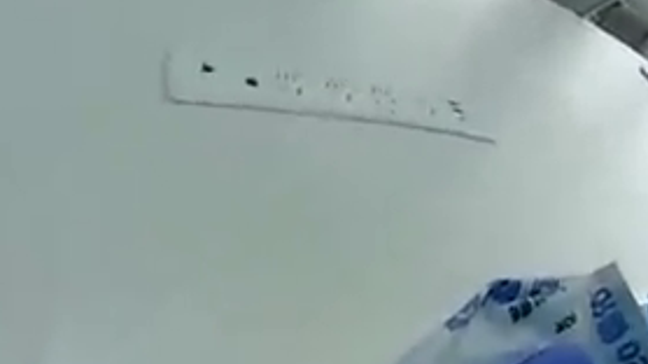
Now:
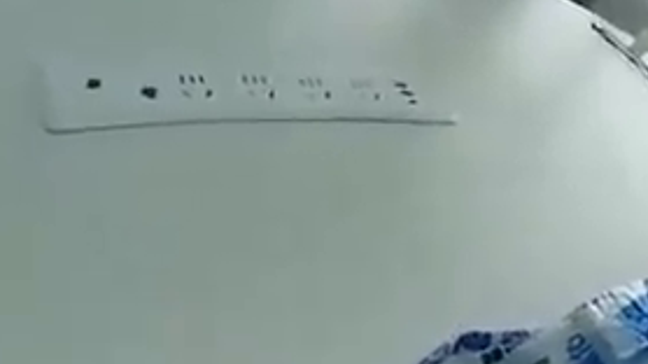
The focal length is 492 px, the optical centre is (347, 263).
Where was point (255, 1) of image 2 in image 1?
[339, 17]
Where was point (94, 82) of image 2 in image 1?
[208, 68]
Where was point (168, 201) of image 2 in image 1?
[266, 169]
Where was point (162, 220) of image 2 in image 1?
[260, 181]
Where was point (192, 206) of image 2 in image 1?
[284, 175]
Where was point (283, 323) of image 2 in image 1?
[349, 272]
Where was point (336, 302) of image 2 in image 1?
[392, 264]
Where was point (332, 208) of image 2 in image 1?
[394, 194]
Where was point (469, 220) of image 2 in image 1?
[505, 221]
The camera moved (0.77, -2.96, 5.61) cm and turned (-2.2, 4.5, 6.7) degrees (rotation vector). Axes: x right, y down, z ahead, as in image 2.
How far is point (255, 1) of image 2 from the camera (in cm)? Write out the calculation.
Same point in image 1: (339, 17)
Lens distortion: too large to triangulate
Estimated depth ≈ 36.1 cm
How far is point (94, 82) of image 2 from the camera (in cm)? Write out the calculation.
Same point in image 1: (208, 68)
Lens distortion: too large to triangulate
Estimated depth ≈ 23.8 cm
